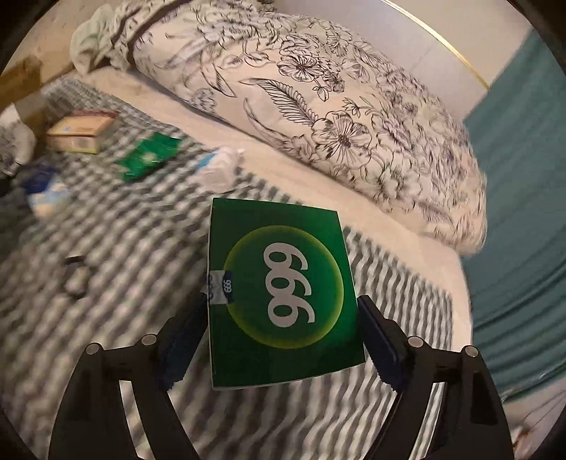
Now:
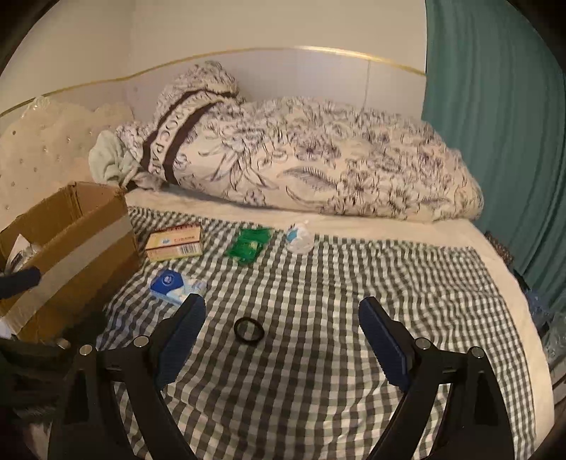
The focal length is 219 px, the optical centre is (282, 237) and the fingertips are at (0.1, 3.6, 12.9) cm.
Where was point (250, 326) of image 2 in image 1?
[78, 272]
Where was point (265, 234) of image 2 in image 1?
[171, 146]
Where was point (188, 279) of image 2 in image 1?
[58, 182]
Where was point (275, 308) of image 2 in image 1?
[118, 260]
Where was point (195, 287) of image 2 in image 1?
[54, 196]
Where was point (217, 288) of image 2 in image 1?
[81, 204]
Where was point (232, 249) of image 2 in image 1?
[129, 155]
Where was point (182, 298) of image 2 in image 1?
[34, 206]
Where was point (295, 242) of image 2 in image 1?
[205, 172]
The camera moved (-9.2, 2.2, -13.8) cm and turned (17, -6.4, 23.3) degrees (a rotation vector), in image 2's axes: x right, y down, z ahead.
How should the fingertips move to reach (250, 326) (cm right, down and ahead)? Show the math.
In image 1: (78, 272)
Lens distortion: too large to triangulate
Depth: about 26.1 cm
Right of the camera: about -4.1 cm
Down from the camera: about 11.3 cm
Offset = (right, down, depth) - fingertips = (-4.1, 11.3, 26.1) - (0.1, 3.6, 12.9) = (-4.2, 7.7, 13.2) cm
Would the fingertips close on that exact spot? no
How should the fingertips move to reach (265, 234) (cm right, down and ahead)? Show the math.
In image 1: (171, 146)
Lens distortion: too large to triangulate
Depth: about 38.1 cm
Right of the camera = (x - centre x) * depth / focal length = (265 - 282) * 38.1 / 219 = -3.0 cm
Down from the camera = (y - centre y) * depth / focal length = (234 - 237) * 38.1 / 219 = -0.5 cm
Offset = (right, down, depth) - fingertips = (-3.0, -0.5, 38.1) - (0.1, 3.6, 12.9) = (-3.1, -4.1, 25.2) cm
Would the fingertips close on that exact spot? no
